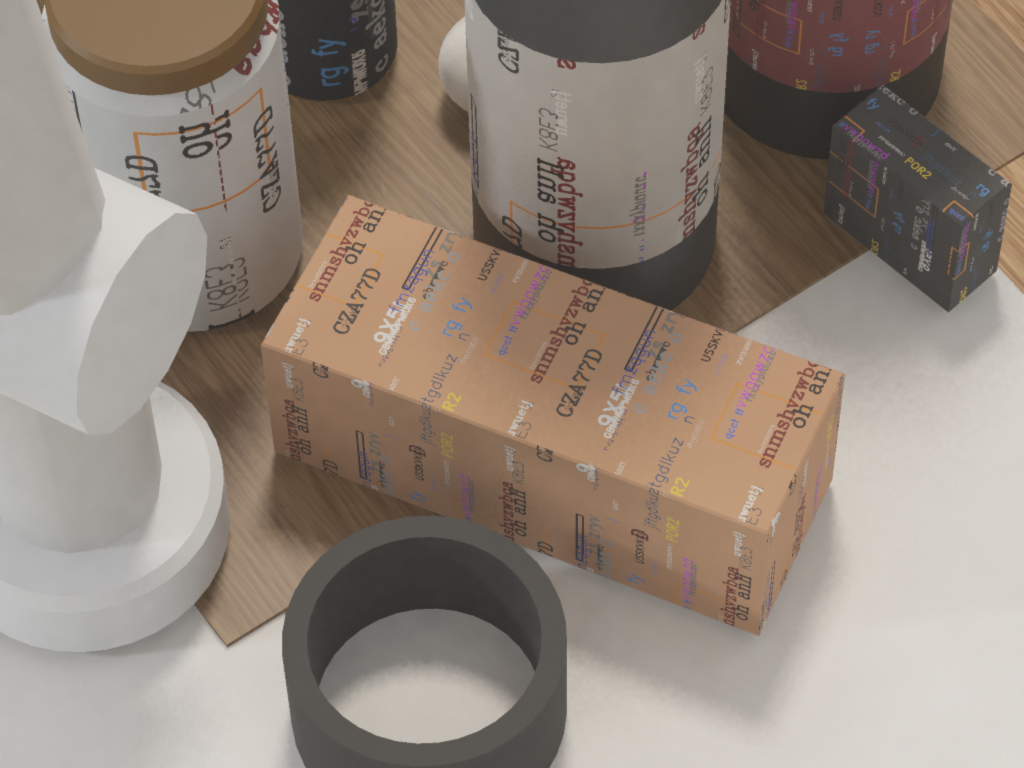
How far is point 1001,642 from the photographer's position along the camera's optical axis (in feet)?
3.987

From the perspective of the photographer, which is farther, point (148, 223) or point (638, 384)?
point (638, 384)

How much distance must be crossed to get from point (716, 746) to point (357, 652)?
12.5 cm

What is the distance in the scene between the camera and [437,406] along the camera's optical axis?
118.5cm

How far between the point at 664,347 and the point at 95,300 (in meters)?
0.219

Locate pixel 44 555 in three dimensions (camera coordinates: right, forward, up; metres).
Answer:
(-0.155, 1.195, -0.057)

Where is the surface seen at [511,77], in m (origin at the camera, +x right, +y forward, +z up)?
(0.000, 1.176, 0.100)

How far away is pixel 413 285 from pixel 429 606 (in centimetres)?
10.9

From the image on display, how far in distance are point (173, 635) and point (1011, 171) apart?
1331 mm

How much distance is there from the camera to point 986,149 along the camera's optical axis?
1.325 meters

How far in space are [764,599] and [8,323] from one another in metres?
0.279

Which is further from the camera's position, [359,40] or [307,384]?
[359,40]

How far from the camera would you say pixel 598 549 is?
1213mm

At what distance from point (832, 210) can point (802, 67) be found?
0.183 feet

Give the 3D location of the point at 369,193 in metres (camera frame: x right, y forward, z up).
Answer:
(-0.052, 1.317, 0.070)

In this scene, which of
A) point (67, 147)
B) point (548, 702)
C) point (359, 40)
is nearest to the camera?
point (67, 147)

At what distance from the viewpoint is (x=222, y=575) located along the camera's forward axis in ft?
4.037

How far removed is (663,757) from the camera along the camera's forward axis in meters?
1.193

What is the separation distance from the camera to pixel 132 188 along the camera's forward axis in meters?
1.099

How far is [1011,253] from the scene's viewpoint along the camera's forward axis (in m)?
2.413

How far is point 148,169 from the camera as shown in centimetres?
119.7

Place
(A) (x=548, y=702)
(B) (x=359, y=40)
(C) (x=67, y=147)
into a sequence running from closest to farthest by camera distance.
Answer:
(C) (x=67, y=147)
(A) (x=548, y=702)
(B) (x=359, y=40)
